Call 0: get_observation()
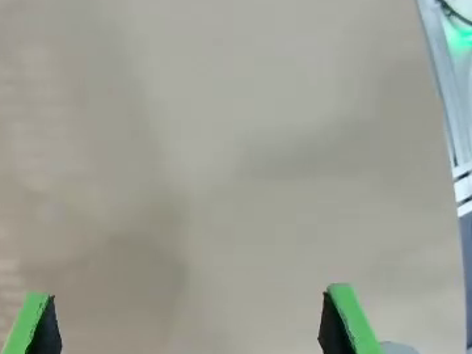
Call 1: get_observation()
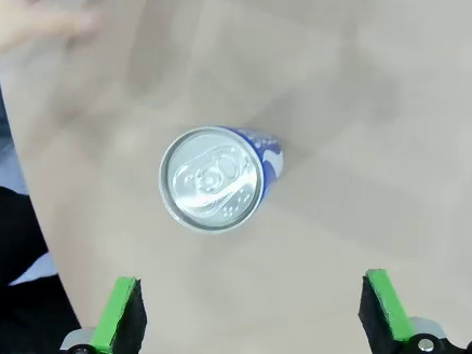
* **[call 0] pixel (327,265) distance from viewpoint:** 32.4 cm
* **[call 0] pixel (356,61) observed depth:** 30.9 cm
